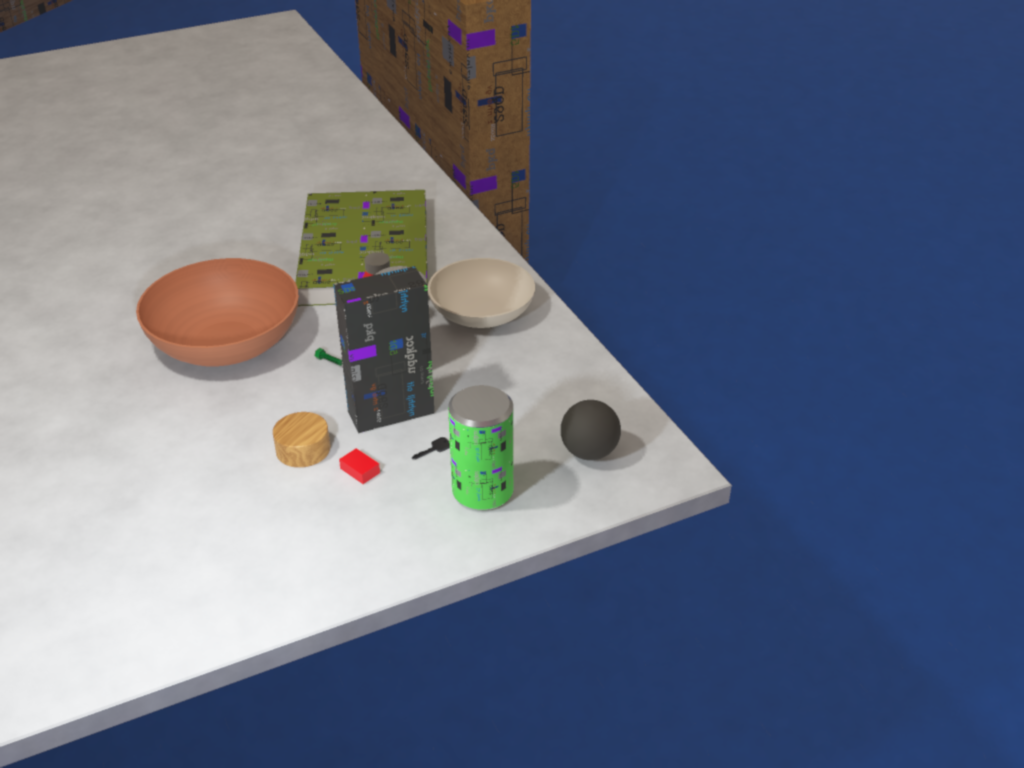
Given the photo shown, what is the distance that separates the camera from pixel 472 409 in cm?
117.7

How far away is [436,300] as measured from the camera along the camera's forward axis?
4.956 ft

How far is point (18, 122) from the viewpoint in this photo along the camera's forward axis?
1962 millimetres

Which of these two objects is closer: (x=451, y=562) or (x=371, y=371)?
(x=451, y=562)

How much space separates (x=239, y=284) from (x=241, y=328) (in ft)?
0.215

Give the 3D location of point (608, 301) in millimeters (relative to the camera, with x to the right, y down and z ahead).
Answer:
(264, -226, 3218)

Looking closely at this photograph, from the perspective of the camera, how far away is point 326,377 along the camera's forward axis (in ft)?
4.649

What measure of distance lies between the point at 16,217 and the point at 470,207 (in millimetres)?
662

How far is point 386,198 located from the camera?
170.2 cm

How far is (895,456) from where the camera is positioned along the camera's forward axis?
8.916 feet

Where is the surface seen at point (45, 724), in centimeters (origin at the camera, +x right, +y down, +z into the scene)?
(-40.8, 29.8, 102.9)

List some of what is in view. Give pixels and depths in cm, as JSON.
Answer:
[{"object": "box", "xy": [385, 348], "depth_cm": 127.9}, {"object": "key", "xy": [436, 446], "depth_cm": 131.3}]

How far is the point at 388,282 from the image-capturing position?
1.256 m

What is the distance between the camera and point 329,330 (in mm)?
1493

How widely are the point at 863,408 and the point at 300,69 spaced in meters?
1.564

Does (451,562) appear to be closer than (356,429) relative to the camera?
Yes

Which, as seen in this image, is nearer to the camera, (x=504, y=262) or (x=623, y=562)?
(x=504, y=262)

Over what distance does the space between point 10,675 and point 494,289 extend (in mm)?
757
